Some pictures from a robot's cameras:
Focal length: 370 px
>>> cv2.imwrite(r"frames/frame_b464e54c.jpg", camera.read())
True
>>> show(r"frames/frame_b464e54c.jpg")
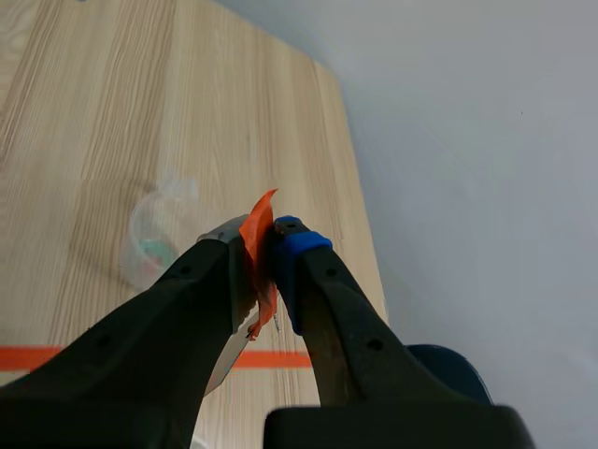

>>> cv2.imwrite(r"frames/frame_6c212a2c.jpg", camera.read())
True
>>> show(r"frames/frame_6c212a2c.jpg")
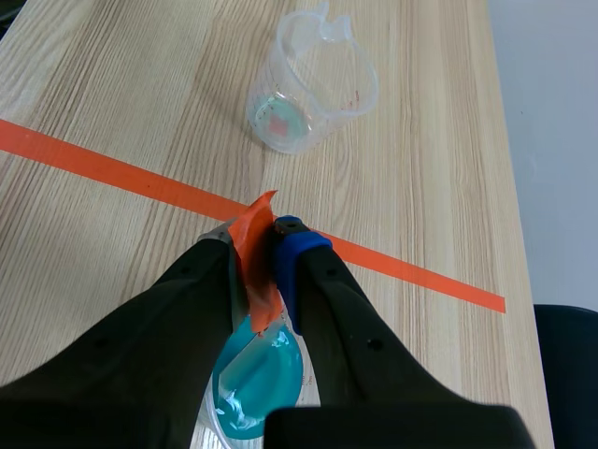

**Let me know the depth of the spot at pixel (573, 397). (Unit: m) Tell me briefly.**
About 0.438 m from the camera.

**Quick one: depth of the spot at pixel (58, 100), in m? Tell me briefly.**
Its depth is about 0.251 m.

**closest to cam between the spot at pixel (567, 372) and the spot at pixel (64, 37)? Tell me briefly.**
That's the spot at pixel (64, 37).

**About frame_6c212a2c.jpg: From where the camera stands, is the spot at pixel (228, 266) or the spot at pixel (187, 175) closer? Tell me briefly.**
Looks like the spot at pixel (228, 266).

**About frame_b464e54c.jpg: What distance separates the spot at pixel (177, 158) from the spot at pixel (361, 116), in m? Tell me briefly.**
0.552 m

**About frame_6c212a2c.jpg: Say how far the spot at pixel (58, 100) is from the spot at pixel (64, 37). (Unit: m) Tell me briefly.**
It's about 0.054 m.

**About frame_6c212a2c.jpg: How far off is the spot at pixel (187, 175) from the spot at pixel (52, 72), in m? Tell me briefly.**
Approximately 0.115 m.

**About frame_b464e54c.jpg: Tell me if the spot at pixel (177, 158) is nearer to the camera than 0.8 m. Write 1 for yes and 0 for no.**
1

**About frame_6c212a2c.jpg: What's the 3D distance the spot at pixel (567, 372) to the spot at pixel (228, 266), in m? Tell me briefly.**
It's about 0.524 m.

